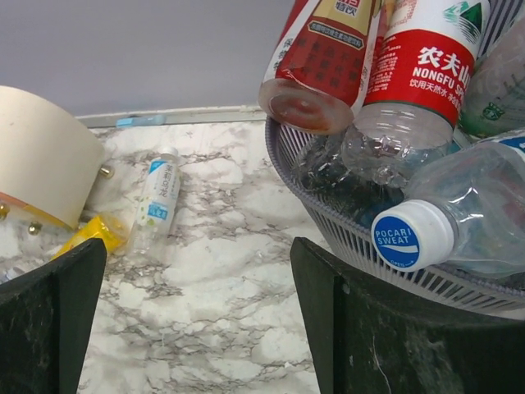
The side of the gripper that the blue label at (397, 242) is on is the right.
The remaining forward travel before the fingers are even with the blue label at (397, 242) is 0.5 cm.
